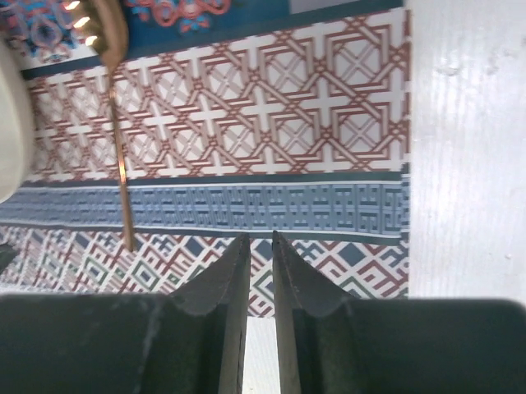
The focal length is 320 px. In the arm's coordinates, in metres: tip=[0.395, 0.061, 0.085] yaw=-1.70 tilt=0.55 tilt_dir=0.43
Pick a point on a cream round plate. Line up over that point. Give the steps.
Cream round plate: at (17, 135)
Where the gripper would land: (296, 184)
Offset right in the picture ≈ -0.205 m
Offset up in the picture ≈ 0.026 m
Picture right, in the arm's axes = (cos(yaw), sin(yaw)) = (cos(-1.70), sin(-1.70)) = (-0.129, -0.992)
Picture up, in the arm's axes = (-sin(yaw), cos(yaw)) = (0.992, -0.129)
Move = offset right * picture right + offset up * picture up = -0.205 * (-0.129, -0.992) + 0.026 * (0.992, -0.129) = (0.052, 0.200) m
Target = tip + move = (0.395, 0.061) + (0.052, 0.200) = (0.447, 0.261) m
Length of the move = sqrt(0.052^2 + 0.200^2) = 0.207 m
Lined up before the move (within 0.02 m)? 0.207 >= 0.02, so no
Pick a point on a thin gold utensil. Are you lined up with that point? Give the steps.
Thin gold utensil: at (97, 18)
Where the gripper would land: (296, 184)
Offset right in the picture ≈ -0.122 m
Offset up in the picture ≈ 0.100 m
Picture right, in the arm's axes = (cos(yaw), sin(yaw)) = (cos(-1.70), sin(-1.70)) = (-0.129, -0.992)
Picture up, in the arm's axes = (-sin(yaw), cos(yaw)) = (0.992, -0.129)
Move = offset right * picture right + offset up * picture up = -0.122 * (-0.129, -0.992) + 0.100 * (0.992, -0.129) = (0.115, 0.108) m
Target = tip + move = (0.395, 0.061) + (0.115, 0.108) = (0.510, 0.169) m
Length of the move = sqrt(0.115^2 + 0.108^2) = 0.158 m
Lined up (within 0.02 m)? 0.158 >= 0.02, so no
